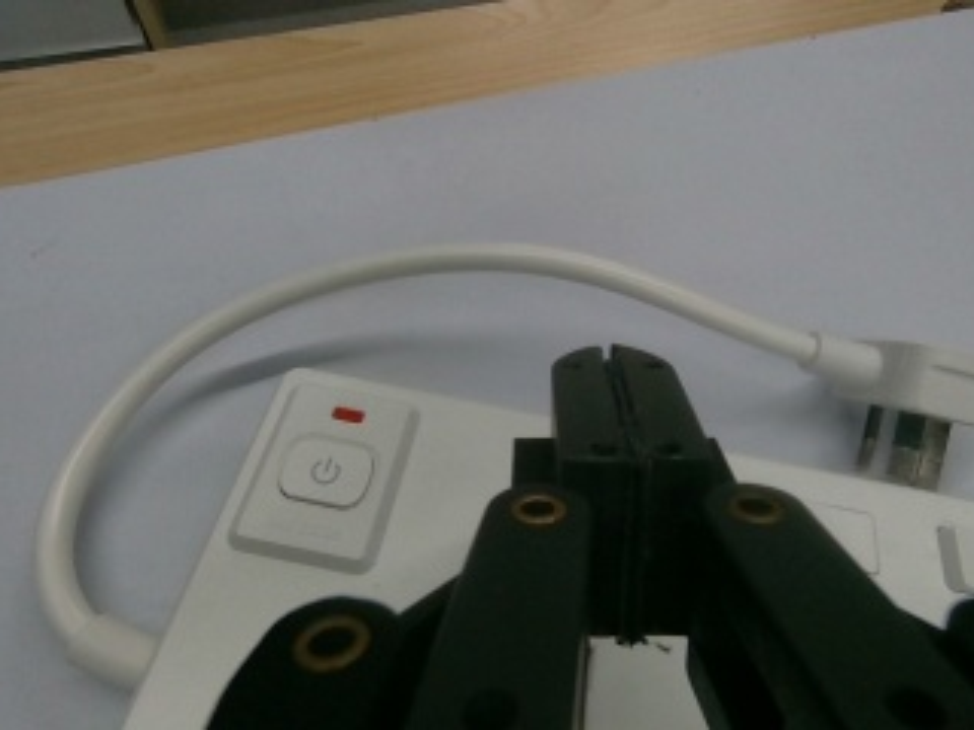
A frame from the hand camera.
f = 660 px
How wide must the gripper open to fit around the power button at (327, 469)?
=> 1.8 centimeters
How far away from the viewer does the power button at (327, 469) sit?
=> 13.6 centimeters
